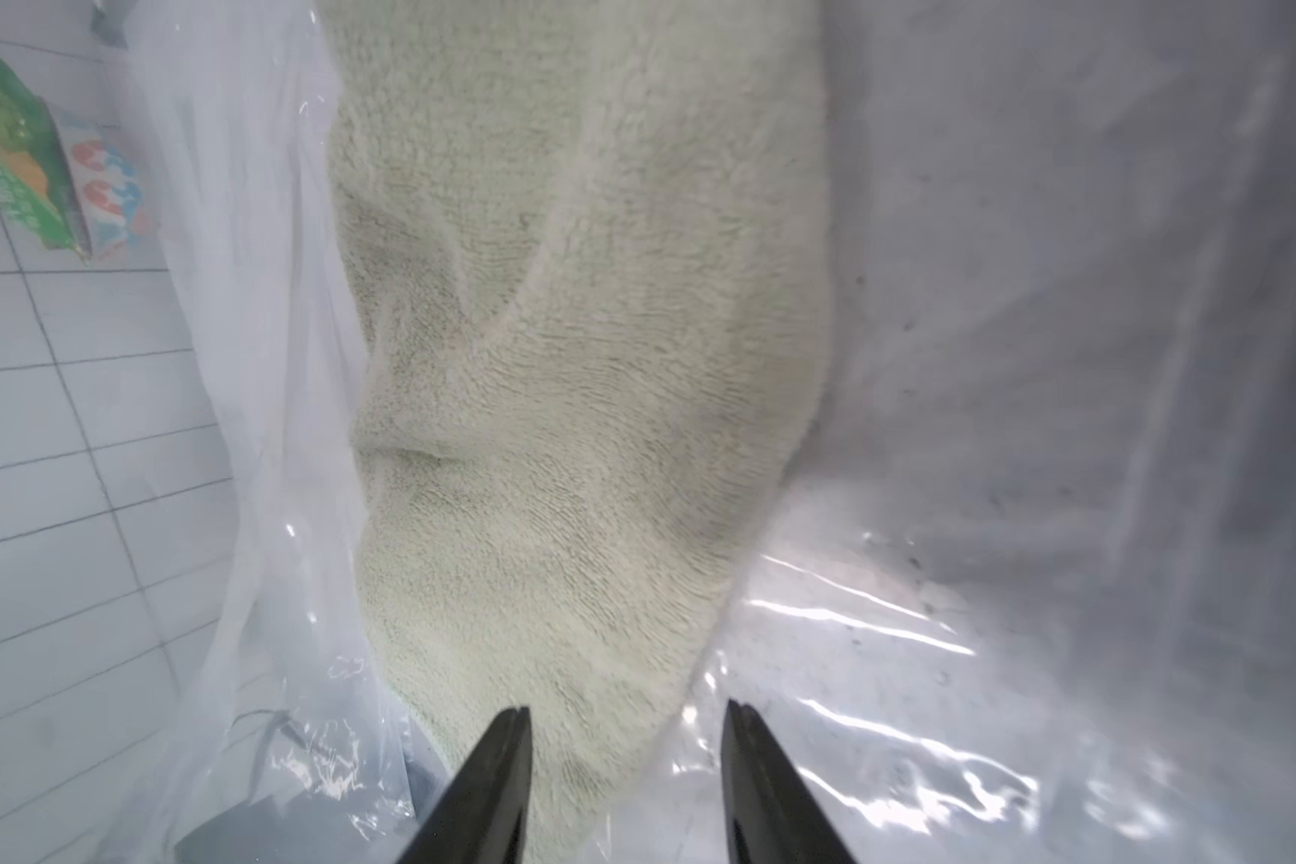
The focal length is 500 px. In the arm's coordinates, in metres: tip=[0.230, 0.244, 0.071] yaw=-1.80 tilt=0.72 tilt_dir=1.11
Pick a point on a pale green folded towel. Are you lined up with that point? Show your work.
Pale green folded towel: pixel (589, 349)
Where the gripper would land if lowered straight down: (770, 598)
Offset right in the image ≈ -0.040 m
Offset up in the image ≈ 0.062 m
Image right, in the arm's axes = (cos(yaw), sin(yaw)) = (cos(-1.80), sin(-1.80)) = (-0.227, -0.974)
Image up, in the arm's axes = (-sin(yaw), cos(yaw)) = (0.974, -0.227)
Move = offset right × image right + offset up × image up = -0.040 × (-0.227, -0.974) + 0.062 × (0.974, -0.227) = (0.069, 0.025) m
New position = tip + move = (0.230, 0.244) + (0.069, 0.025) = (0.299, 0.269) m
Length of the move = √(0.069² + 0.025²) = 0.073 m
Lined up (within 0.02 m)? 0.073 ≥ 0.02, so no
